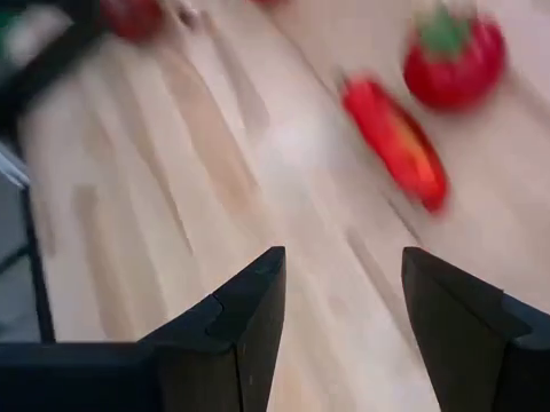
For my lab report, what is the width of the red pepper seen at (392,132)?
From the image, the width of the red pepper seen at (392,132) is estimated at 0.037 m.

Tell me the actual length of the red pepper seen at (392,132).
The maximum extent of the red pepper seen at (392,132) is roughly 0.115 m.

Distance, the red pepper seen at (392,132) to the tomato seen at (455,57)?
Between the red pepper seen at (392,132) and the tomato seen at (455,57), the distance is 0.062 m.

